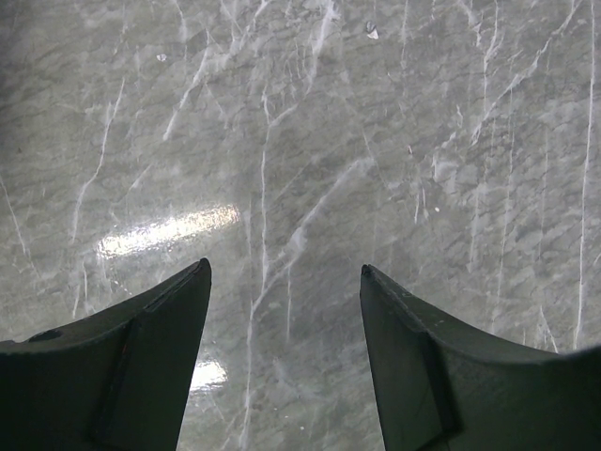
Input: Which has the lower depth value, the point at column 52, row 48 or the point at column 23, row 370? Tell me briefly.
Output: the point at column 23, row 370
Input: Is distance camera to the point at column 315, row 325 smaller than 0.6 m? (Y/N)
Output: Y
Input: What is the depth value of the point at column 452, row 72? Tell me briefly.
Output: Close to 0.319 m.
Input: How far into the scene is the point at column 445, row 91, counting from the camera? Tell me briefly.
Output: The depth is 0.317 m.
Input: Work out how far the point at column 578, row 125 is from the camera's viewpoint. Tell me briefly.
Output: 0.331 m, roughly.
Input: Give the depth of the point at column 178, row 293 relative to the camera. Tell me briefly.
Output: The depth is 0.112 m.
